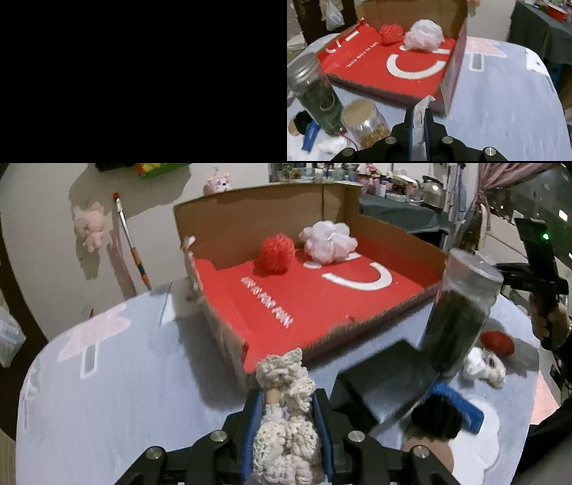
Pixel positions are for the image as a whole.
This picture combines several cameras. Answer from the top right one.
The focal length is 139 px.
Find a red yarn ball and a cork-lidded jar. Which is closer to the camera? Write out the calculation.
Red yarn ball: at (392, 34), depth ≈ 36.9 cm
Cork-lidded jar: at (366, 125), depth ≈ 11.7 cm
Compare the depths: 11.7 < 36.9
Closer to the camera: cork-lidded jar
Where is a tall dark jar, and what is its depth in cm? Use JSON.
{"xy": [315, 91], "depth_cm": 14.0}
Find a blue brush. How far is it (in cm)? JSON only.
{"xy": [310, 135], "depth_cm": 17.2}
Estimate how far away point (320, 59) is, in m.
0.318
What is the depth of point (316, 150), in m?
0.162
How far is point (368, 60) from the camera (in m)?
0.344
